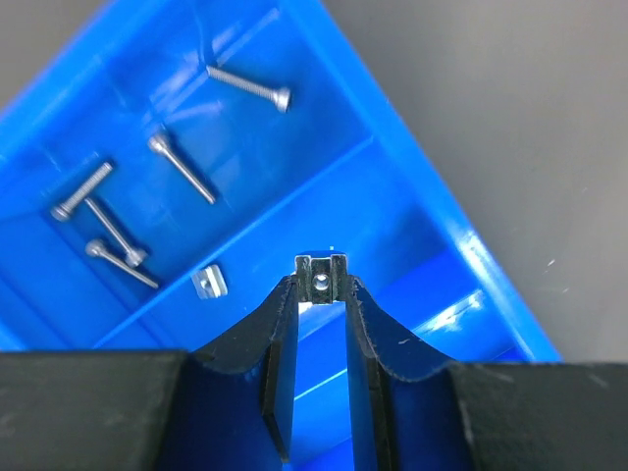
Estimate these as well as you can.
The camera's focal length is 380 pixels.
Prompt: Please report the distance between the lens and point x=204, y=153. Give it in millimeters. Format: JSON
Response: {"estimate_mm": 221}

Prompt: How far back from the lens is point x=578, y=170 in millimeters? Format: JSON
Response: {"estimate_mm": 214}

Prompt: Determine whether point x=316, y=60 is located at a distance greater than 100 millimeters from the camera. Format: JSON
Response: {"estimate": true}

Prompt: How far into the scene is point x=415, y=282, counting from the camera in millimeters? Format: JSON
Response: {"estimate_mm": 221}

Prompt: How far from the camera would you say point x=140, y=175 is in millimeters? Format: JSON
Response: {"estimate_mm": 227}

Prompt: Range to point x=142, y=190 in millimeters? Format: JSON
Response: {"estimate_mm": 229}

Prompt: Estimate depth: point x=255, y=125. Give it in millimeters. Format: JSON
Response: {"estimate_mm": 215}

